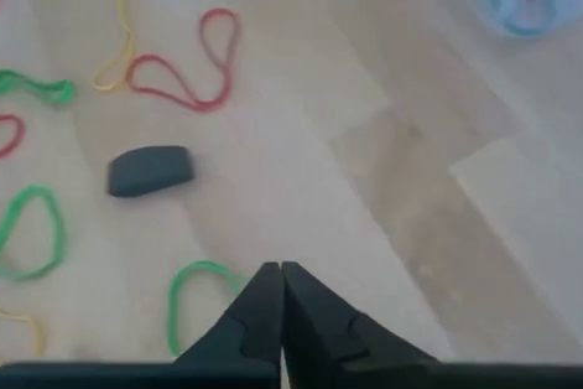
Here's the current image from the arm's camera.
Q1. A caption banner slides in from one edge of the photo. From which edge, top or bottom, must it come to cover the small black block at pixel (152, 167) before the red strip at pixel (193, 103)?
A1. bottom

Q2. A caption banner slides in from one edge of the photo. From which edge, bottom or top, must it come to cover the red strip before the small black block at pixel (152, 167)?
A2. top

